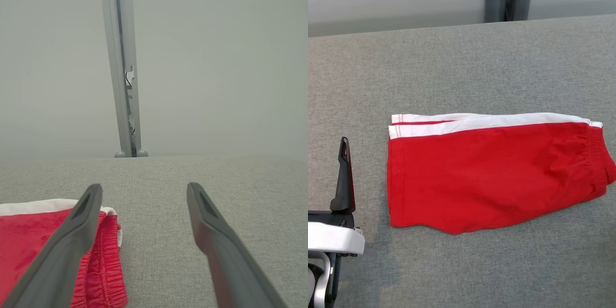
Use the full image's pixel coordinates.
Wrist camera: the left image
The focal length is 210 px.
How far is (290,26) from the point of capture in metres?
0.57

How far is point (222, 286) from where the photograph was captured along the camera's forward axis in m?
0.06

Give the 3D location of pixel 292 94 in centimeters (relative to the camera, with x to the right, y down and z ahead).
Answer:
(40.9, -17.6, 65.6)

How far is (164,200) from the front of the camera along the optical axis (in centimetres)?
29.4

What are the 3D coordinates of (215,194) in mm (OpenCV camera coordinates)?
(89, 60, 309)

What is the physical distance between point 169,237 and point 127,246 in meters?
0.05

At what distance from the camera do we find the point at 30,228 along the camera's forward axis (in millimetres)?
221

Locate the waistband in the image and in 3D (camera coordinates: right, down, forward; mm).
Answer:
[111, 274], at (-36, 102, 169)

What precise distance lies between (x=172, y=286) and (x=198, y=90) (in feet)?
1.87

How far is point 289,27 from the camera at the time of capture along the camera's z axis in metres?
0.58

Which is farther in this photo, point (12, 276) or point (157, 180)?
point (157, 180)

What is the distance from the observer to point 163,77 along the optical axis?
63.2 cm

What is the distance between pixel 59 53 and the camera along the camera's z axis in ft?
1.93

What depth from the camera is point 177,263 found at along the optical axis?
0.21 meters

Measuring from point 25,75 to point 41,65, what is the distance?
60mm

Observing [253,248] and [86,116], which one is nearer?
[253,248]

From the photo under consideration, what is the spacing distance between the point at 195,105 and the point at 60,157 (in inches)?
19.13

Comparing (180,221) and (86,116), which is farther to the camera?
(86,116)
